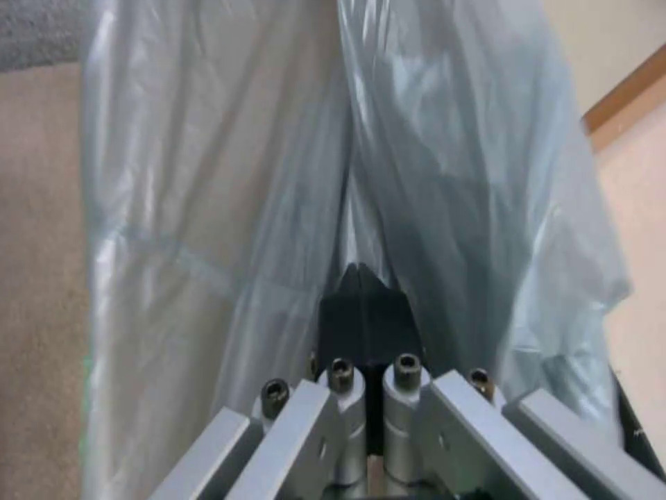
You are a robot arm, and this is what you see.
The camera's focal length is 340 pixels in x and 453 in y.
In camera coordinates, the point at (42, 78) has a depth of 18.2 inches.
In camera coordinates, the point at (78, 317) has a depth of 15.6 inches.
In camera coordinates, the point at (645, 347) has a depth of 22.8 inches.
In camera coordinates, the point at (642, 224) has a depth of 21.2 inches.
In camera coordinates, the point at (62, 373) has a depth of 14.8 inches.
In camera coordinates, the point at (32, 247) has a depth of 15.7 inches.
